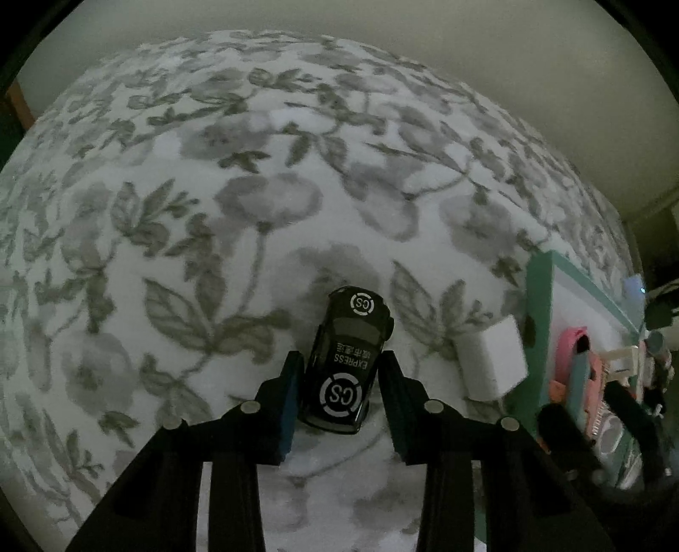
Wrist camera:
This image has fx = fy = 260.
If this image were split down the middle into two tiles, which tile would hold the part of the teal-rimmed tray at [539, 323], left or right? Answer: right
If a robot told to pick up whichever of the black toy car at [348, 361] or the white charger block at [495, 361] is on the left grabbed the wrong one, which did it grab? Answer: the white charger block
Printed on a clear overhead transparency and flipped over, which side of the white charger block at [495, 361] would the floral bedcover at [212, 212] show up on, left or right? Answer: right
